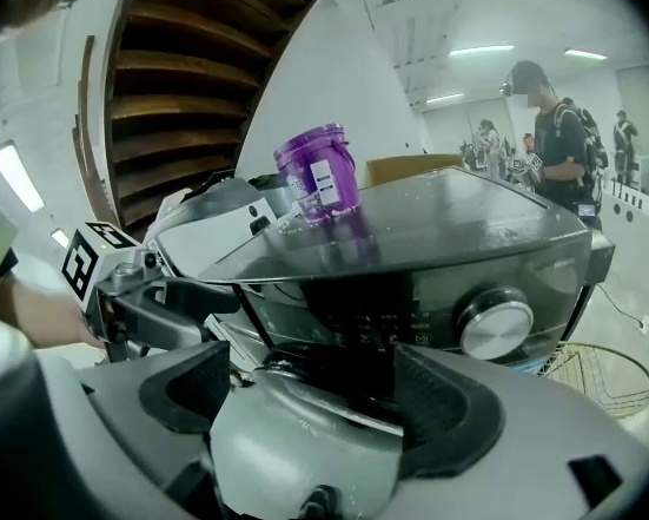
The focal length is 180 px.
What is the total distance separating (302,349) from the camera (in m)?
0.23

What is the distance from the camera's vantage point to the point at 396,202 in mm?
296

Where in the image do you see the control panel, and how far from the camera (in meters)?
(405, 307), 0.140 meters

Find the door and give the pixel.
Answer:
(287, 441)

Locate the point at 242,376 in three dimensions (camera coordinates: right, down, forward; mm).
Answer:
(-490, 708, 902)

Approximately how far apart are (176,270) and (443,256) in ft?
2.62

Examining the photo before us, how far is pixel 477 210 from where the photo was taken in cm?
15.9

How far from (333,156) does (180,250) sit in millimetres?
598

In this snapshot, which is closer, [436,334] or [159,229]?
[436,334]

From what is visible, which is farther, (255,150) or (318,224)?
(255,150)

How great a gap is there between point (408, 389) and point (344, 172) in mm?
357

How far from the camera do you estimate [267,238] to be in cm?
40.5

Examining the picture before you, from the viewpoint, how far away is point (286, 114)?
1226mm

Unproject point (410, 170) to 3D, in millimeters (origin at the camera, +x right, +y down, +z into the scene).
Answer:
(473, -487, 873)

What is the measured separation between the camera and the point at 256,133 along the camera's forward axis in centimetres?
138.4

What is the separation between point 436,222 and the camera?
0.17 metres

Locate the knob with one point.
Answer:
(497, 323)

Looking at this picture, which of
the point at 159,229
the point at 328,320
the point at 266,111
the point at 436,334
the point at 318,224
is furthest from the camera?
the point at 266,111

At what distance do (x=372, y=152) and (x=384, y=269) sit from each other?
1419 mm

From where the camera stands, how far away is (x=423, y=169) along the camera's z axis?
84.8 cm
